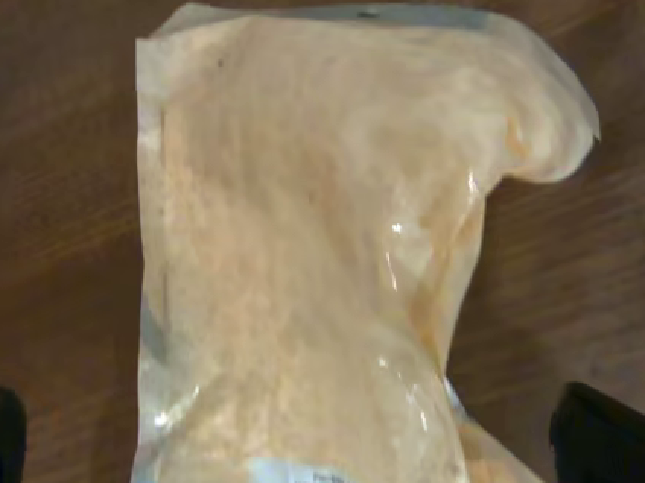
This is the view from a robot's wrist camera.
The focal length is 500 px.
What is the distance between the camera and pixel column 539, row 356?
16.0 centimeters
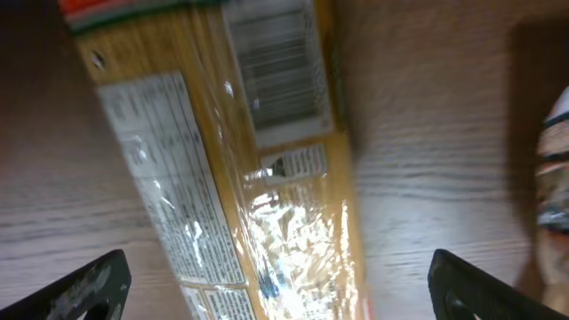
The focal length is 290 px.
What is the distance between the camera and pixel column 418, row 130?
12.0 centimeters
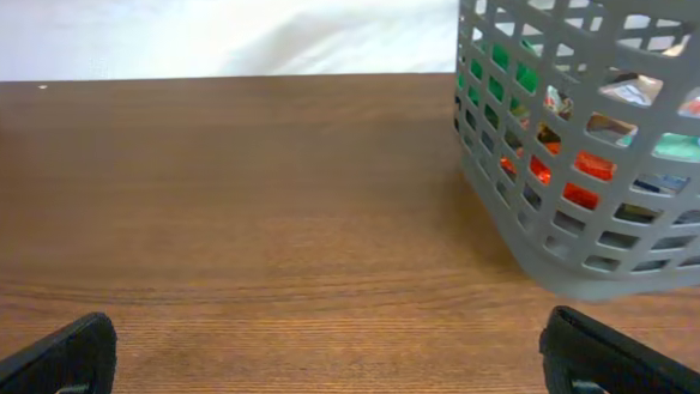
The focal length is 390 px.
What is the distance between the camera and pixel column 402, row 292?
28.7 centimeters
